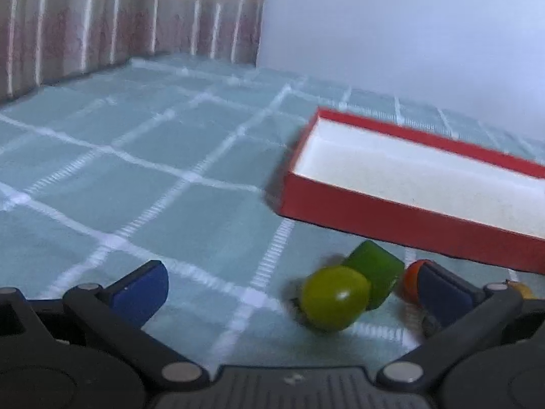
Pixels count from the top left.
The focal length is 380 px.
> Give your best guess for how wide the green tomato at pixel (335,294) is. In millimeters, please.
about 34 mm
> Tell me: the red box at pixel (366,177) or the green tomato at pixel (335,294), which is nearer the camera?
the green tomato
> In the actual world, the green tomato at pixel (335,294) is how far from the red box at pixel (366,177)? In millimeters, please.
about 195 mm
